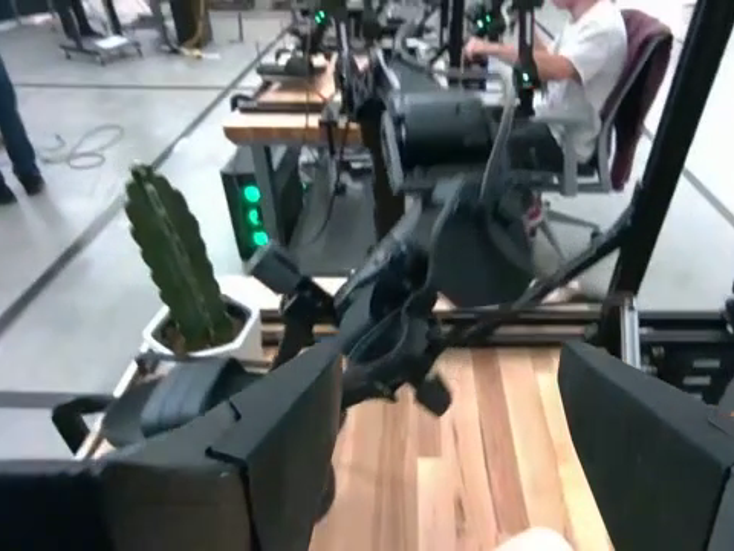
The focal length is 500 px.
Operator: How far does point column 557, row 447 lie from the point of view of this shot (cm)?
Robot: 65.0
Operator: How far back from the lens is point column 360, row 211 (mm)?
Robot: 2825
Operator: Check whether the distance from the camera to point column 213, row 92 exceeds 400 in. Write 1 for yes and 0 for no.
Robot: 0
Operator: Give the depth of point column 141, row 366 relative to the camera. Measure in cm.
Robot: 64.5
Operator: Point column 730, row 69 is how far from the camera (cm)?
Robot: 487.7
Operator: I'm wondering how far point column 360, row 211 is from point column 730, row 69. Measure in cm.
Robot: 476.2
